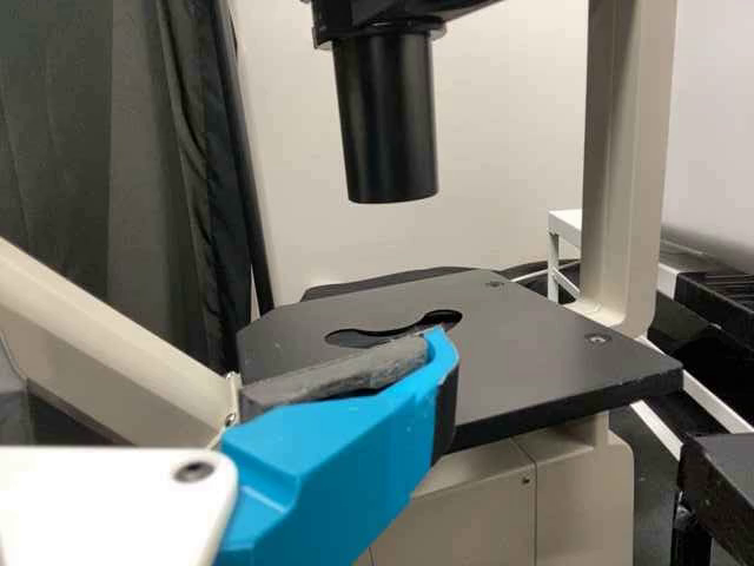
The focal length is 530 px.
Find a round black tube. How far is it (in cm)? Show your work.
Location: (383, 70)
Opposite edges: (380, 33), (398, 201)
Size in pixels = sqrt((398 - 380)**2 + (201 - 33)**2) = 169 px
Actual size ~ 6.8 cm
Depth = focal length * actual size / size in pixels = 530 * 6.8 / 169 = 21.3 cm
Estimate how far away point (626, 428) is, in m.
0.463
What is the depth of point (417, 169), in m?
0.234
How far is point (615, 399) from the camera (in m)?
0.215
